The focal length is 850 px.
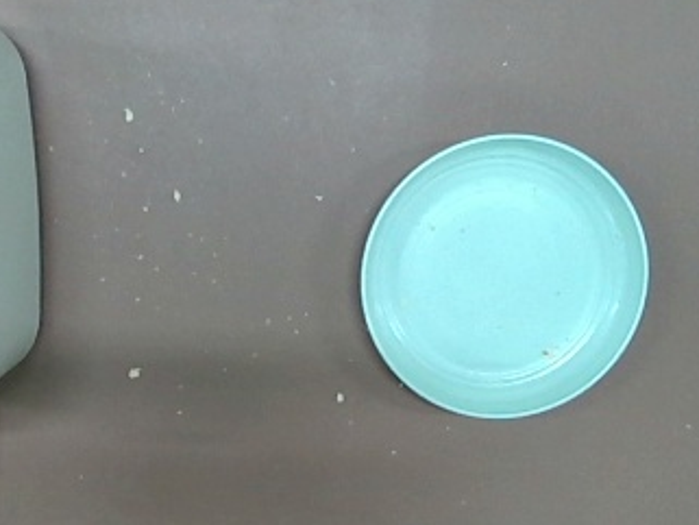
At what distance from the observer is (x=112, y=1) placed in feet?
1.869

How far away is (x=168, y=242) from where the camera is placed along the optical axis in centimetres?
59.3

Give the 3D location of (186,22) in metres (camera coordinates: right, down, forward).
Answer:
(-0.113, -0.165, 0.577)

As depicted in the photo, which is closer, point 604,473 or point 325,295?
point 325,295

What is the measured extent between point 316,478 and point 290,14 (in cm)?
33.4

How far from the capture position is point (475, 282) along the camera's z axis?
616 mm

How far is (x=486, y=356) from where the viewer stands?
623mm

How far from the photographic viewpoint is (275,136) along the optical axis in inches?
23.38

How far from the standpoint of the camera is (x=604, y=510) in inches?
25.79

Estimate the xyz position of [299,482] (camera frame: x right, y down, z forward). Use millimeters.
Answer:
(-38, 164, 625)

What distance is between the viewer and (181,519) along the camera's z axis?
0.618 meters

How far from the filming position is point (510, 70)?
607 mm

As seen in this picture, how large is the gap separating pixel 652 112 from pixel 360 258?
22.6cm

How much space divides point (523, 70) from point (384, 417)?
0.865 feet

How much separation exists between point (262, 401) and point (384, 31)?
276 mm

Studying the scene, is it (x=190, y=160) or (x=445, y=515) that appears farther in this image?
(x=445, y=515)

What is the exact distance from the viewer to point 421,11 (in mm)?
595

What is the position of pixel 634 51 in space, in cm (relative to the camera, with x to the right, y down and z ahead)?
(19.3, -14.5, 61.6)

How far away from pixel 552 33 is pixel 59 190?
0.359 metres

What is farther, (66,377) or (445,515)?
(445,515)

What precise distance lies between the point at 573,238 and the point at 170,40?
0.313m
